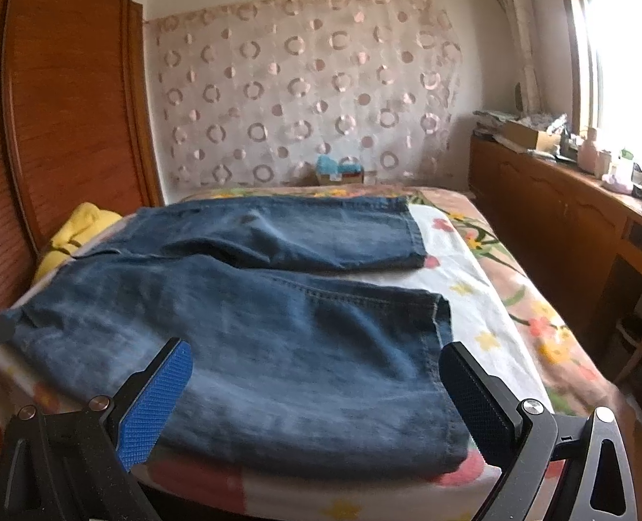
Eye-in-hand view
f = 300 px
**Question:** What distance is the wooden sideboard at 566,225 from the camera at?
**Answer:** 103 centimeters or so.

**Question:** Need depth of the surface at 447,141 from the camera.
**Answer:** Close to 195 centimeters.

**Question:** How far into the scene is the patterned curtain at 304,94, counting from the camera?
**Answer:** About 187 centimeters from the camera.

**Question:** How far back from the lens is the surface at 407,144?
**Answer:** It's 198 centimeters away.

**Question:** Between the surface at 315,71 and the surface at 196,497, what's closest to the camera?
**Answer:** The closer one is the surface at 196,497.

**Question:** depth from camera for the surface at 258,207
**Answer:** Maybe 53 centimeters.

